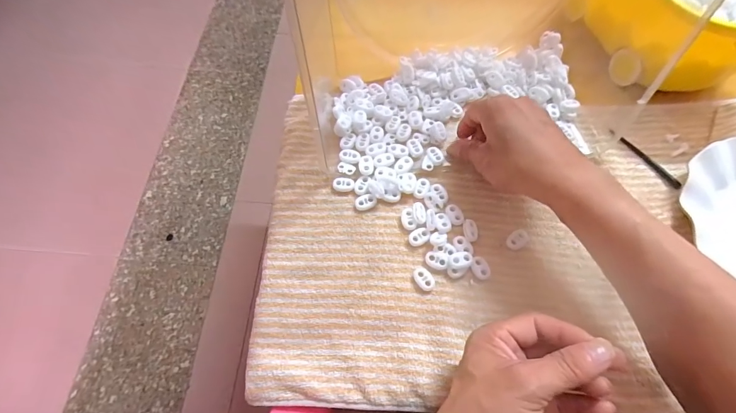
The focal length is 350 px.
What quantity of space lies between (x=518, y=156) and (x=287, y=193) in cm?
22.7

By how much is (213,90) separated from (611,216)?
1.161m

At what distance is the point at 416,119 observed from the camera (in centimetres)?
38.9

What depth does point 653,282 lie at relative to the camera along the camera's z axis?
0.234 meters

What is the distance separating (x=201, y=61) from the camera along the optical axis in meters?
1.196

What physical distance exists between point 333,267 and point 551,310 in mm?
205

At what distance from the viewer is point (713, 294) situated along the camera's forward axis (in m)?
0.220

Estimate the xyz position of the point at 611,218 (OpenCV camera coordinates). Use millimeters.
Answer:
(170, 8, 247)

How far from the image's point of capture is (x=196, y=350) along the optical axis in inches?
31.13

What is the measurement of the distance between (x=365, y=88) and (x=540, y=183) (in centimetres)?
23.2

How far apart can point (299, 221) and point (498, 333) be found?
0.686ft

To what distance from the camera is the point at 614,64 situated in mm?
422

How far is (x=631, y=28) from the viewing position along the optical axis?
38.6 cm

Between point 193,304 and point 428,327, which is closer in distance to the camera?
point 428,327

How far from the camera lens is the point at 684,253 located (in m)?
0.235

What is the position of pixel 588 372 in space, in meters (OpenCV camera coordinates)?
(0.135, 0.101, 0.216)

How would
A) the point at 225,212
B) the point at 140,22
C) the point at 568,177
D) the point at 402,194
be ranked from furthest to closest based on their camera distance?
the point at 140,22 → the point at 225,212 → the point at 402,194 → the point at 568,177

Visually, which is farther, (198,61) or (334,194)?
(198,61)

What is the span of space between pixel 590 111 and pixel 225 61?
115.4 cm

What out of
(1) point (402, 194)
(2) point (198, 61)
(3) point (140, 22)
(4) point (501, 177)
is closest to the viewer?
(4) point (501, 177)

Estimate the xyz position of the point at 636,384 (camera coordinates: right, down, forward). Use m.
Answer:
(0.224, 0.148, 0.296)

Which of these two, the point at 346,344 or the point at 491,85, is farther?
the point at 491,85

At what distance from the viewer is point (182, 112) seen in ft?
3.566
